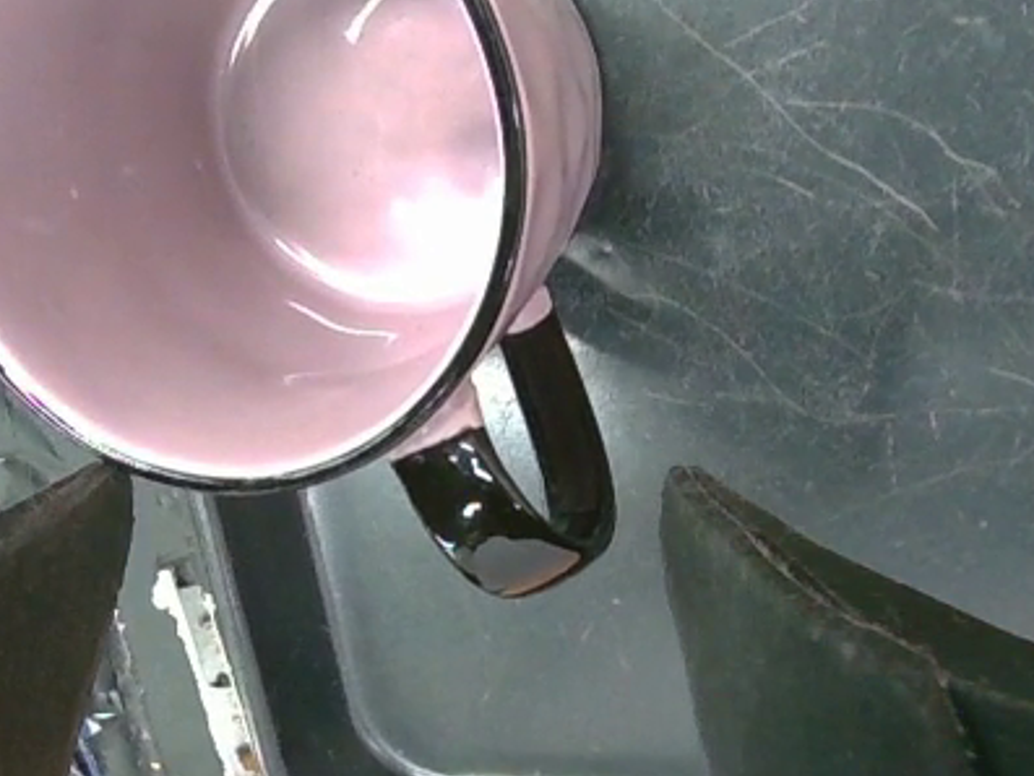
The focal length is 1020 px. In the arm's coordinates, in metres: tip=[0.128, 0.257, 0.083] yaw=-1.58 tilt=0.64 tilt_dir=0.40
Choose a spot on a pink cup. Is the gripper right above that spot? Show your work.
Pink cup: pixel (248, 115)
Where the gripper would land: (391, 491)
Offset right in the picture ≈ -0.041 m
Offset up in the picture ≈ 0.051 m
Picture right, in the arm's axes = (cos(yaw), sin(yaw)) = (cos(-1.58), sin(-1.58)) = (-0.009, -1.000)
Picture up, in the arm's axes = (-sin(yaw), cos(yaw)) = (1.000, -0.009)
Move = offset right × picture right + offset up × picture up = -0.041 × (-0.009, -1.000) + 0.051 × (1.000, -0.009) = (0.051, 0.041) m
New position = tip + move = (0.128, 0.257) + (0.051, 0.041) = (0.179, 0.298) m
Distance to move = √(0.051² + 0.041²) = 0.065 m
Lined up (within 0.02 m)? 0.065 ≥ 0.02, so no
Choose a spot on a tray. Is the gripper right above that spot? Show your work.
Tray: pixel (920, 266)
Where the gripper would land: (391, 491)
Offset right in the picture ≈ 0.080 m
Offset up in the picture ≈ 0.026 m
Picture right, in the arm's axes = (cos(yaw), sin(yaw)) = (cos(-1.58), sin(-1.58)) = (-0.009, -1.000)
Picture up, in the arm's axes = (-sin(yaw), cos(yaw)) = (1.000, -0.009)
Move = offset right × picture right + offset up × picture up = 0.080 × (-0.009, -1.000) + 0.026 × (1.000, -0.009) = (0.025, -0.080) m
New position = tip + move = (0.128, 0.257) + (0.025, -0.080) = (0.153, 0.177) m
Distance to move = √(0.025² + (-0.080)²) = 0.084 m
Lined up (within 0.02 m)? 0.084 ≥ 0.02, so no
